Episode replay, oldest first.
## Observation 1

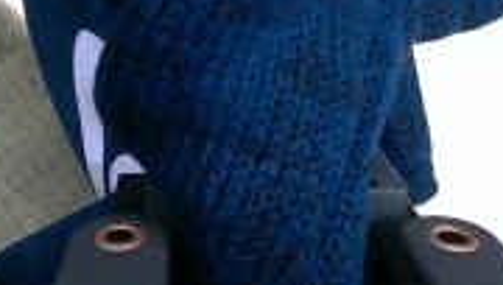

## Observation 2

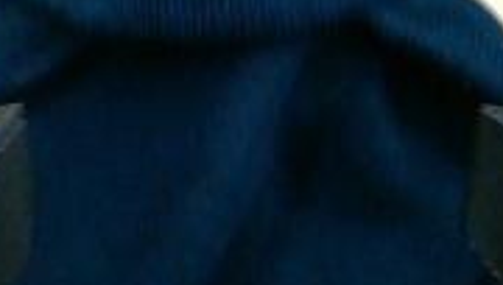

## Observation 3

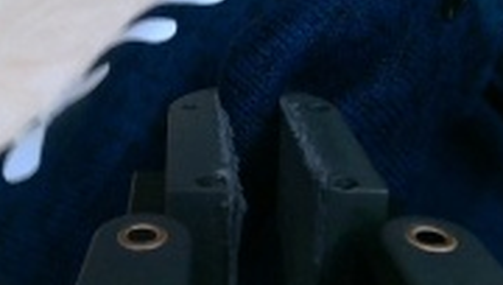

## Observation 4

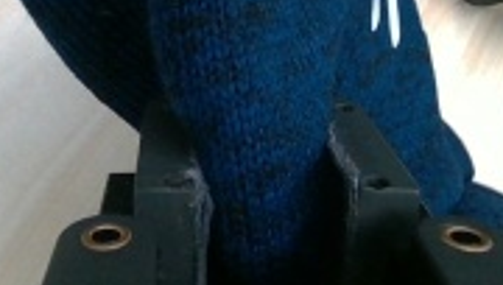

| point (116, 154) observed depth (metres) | 0.236 |
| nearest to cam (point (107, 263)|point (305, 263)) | point (107, 263) |
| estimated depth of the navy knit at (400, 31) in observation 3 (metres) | 0.125 |
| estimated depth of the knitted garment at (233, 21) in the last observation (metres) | 0.080 |
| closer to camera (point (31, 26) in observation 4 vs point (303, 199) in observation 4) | point (303, 199) in observation 4 |
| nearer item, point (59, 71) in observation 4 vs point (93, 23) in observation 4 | point (93, 23) in observation 4 |
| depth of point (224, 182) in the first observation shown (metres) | 0.074 |
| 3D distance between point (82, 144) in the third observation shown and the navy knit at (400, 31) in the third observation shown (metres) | 0.068 |
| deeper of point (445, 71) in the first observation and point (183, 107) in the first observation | point (445, 71) in the first observation |
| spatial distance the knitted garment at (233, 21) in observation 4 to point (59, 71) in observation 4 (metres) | 0.176 |
